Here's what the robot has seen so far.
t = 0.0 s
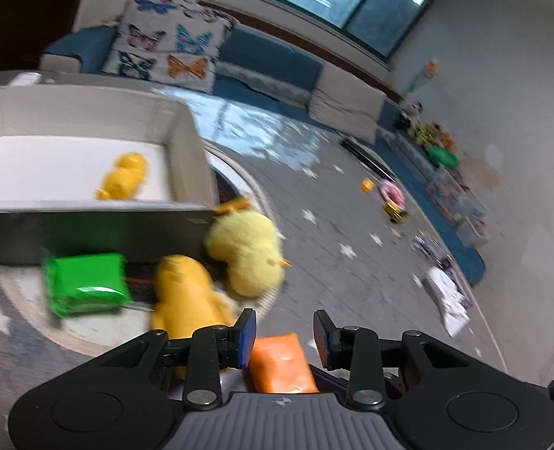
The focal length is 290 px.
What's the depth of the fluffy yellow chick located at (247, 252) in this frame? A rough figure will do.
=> about 235 mm
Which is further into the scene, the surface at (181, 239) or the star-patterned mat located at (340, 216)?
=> the star-patterned mat located at (340, 216)
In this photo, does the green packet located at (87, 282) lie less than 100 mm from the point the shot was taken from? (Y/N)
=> N
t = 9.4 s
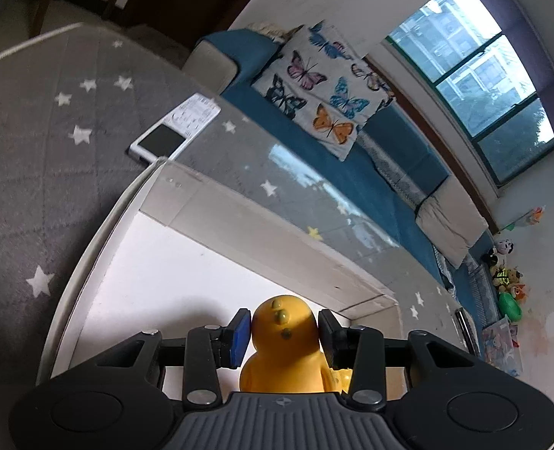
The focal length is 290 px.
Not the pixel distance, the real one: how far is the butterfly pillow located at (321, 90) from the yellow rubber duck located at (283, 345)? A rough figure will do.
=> about 1392 mm
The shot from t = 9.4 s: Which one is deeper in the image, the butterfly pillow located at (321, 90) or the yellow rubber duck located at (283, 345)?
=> the butterfly pillow
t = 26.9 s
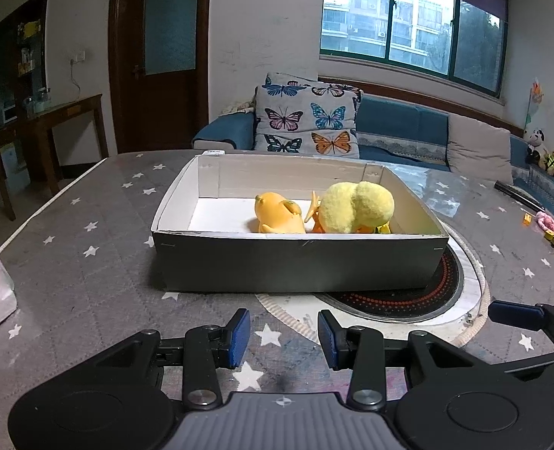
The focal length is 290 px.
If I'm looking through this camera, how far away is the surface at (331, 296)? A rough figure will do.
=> about 267 mm
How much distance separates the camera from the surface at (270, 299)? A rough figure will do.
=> about 257 mm
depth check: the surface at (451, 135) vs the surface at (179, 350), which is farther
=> the surface at (451, 135)
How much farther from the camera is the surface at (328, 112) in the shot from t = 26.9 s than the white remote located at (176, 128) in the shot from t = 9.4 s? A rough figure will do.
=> 1249 mm
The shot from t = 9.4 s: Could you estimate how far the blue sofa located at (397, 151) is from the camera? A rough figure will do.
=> about 1660 mm
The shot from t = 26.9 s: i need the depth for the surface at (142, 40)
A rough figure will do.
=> about 1858 mm
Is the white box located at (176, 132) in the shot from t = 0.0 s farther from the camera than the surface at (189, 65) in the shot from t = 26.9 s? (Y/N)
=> N
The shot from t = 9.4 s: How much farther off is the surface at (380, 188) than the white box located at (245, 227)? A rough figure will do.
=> about 1362 mm
